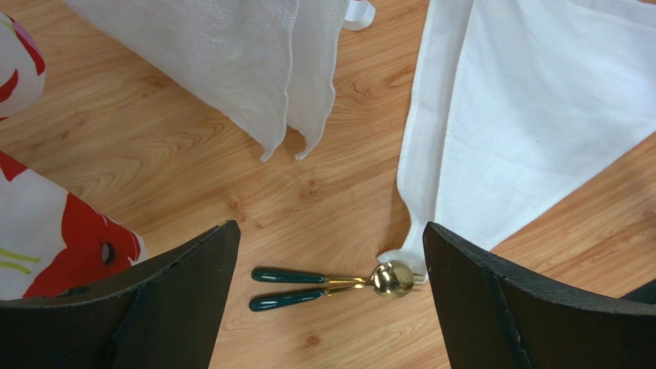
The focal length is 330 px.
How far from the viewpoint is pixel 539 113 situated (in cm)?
43.4

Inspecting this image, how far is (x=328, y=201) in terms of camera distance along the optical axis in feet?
1.289

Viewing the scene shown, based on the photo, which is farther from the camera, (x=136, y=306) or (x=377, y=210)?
(x=377, y=210)

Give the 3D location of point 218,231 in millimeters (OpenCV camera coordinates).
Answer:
(-43, 17, 126)

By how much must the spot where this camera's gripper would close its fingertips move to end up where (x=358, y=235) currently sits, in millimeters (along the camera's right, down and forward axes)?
(31, 37, 242)

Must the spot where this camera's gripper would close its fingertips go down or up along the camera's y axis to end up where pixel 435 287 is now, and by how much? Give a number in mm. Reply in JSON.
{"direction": "down", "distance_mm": 21}

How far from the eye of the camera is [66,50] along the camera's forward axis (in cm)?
38.7

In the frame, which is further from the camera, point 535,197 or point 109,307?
point 535,197

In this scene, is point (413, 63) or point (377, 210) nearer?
point (377, 210)

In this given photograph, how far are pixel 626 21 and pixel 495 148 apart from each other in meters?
0.281

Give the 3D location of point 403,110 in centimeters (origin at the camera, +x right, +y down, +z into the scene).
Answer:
(8.8, -9.6, 41.6)

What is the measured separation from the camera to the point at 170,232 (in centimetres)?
37.1

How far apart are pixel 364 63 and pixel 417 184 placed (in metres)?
0.166

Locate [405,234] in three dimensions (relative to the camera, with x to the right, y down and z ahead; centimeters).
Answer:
(8.6, 5.6, 39.6)

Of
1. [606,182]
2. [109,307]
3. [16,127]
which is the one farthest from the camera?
[606,182]

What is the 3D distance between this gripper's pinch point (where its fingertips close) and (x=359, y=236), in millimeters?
247

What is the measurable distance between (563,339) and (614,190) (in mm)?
495

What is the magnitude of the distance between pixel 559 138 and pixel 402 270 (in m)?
0.274

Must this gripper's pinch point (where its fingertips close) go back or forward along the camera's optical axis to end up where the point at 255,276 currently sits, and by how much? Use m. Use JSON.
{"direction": "forward", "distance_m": 0.220}

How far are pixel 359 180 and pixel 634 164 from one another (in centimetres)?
37.1

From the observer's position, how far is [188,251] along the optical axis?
0.338ft

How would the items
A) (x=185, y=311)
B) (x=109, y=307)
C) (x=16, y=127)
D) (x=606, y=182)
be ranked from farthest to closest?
(x=606, y=182), (x=16, y=127), (x=185, y=311), (x=109, y=307)

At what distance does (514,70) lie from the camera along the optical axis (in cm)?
43.8

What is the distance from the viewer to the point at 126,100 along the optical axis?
386mm

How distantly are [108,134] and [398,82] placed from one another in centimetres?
35.1

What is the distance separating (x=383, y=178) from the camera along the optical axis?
40.3 cm

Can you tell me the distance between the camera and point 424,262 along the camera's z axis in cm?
39.4
